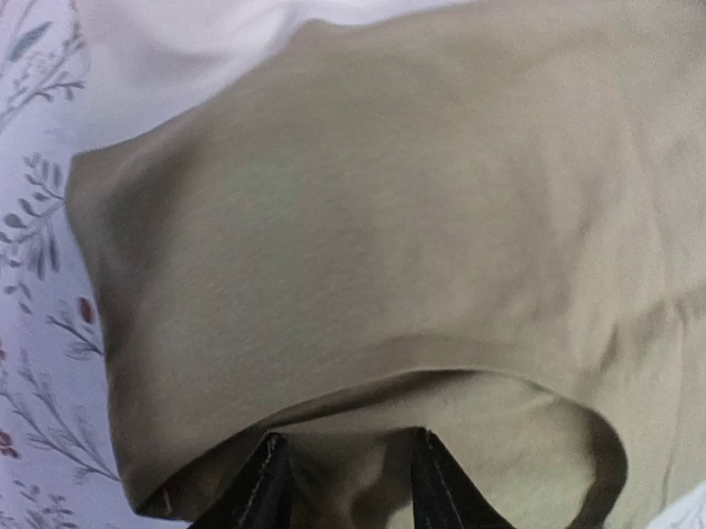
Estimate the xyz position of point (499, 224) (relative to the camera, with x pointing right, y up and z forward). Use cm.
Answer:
(3.7, 0.9, 8.9)

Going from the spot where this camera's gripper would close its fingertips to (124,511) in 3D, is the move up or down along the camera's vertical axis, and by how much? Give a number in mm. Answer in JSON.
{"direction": "down", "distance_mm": 41}

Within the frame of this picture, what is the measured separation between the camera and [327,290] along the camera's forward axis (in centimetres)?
8.9

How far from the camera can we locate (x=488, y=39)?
0.084 m

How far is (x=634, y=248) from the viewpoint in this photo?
0.088m

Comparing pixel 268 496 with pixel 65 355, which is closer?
pixel 268 496

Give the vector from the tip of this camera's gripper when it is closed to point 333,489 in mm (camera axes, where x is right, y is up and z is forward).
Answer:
(-5, -15, 1)

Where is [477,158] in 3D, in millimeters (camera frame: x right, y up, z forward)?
(31, 25, 87)

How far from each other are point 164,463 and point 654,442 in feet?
0.552

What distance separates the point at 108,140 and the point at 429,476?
0.119 metres

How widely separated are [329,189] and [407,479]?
83mm

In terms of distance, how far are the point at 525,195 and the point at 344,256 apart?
49 mm

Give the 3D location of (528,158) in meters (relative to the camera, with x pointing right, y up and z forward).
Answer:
(0.046, 0.026, 0.087)

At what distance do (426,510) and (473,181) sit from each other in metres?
0.083

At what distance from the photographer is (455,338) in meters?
0.090

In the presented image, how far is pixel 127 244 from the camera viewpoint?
88 mm

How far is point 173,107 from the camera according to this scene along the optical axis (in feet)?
0.283

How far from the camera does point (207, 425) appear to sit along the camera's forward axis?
0.090m

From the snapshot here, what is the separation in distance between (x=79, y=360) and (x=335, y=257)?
8.6 centimetres

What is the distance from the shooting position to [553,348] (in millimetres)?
90

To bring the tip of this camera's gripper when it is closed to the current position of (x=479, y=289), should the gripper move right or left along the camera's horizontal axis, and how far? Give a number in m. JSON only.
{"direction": "right", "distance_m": 0.032}

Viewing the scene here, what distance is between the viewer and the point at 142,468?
94mm

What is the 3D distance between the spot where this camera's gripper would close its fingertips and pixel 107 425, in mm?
78
